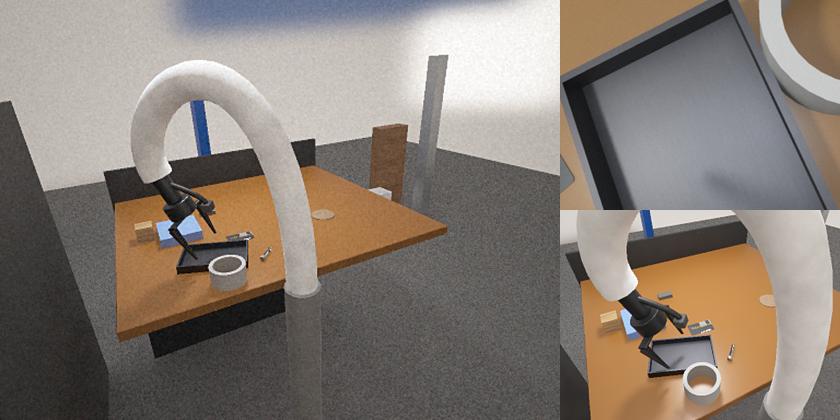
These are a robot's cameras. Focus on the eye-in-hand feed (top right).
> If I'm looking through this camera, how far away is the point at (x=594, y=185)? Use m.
That's 0.166m.
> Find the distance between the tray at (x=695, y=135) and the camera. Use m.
Roughly 0.175m from the viewpoint.
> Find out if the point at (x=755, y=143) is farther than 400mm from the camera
No
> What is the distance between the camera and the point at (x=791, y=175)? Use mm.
Somewhere near 159mm.
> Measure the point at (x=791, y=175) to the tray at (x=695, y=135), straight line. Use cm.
I'd say 6.3cm.
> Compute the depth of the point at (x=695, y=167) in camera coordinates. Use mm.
The point at (x=695, y=167) sits about 173mm away.
